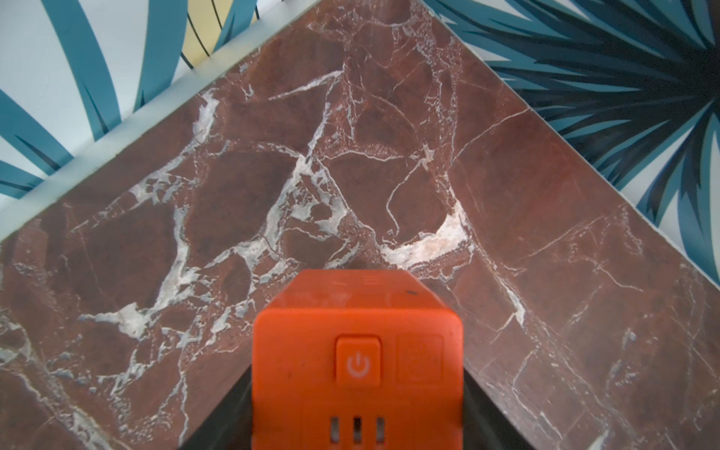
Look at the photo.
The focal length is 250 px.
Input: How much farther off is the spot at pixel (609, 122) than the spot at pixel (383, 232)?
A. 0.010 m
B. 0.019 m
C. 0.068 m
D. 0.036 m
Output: D.
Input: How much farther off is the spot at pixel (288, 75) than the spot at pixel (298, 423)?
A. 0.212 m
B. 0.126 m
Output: B.
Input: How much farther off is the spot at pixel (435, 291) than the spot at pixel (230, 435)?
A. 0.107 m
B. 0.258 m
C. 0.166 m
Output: A.
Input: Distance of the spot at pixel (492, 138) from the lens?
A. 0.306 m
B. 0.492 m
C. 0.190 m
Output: C.
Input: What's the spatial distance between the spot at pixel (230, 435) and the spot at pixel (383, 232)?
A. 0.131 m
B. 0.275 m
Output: A.
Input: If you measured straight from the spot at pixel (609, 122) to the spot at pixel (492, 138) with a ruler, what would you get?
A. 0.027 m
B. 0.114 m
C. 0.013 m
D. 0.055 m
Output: B.
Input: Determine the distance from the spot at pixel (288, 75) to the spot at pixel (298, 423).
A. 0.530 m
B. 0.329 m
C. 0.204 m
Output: C.
